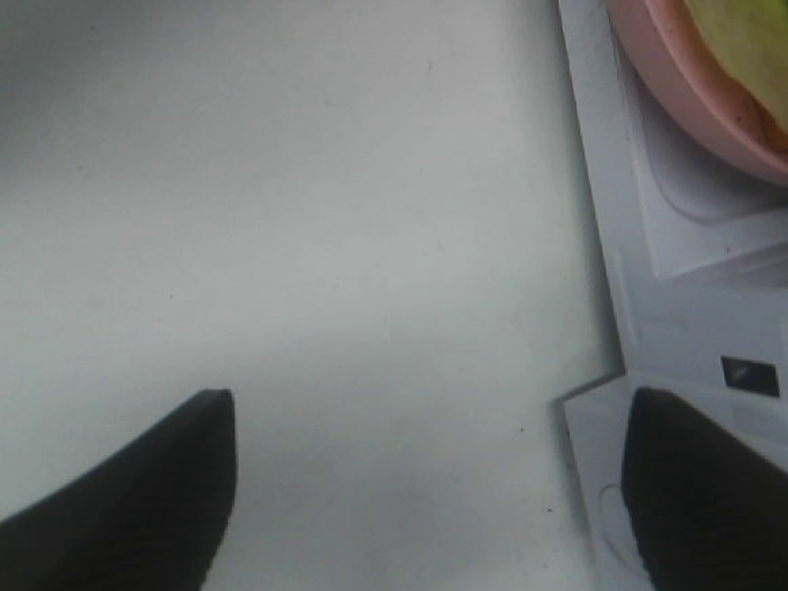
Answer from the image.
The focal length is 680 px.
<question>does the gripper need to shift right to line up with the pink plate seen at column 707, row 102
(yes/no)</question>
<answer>Yes.</answer>
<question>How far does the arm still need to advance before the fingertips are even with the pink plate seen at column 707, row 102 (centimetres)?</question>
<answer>Approx. 12.9cm.</answer>
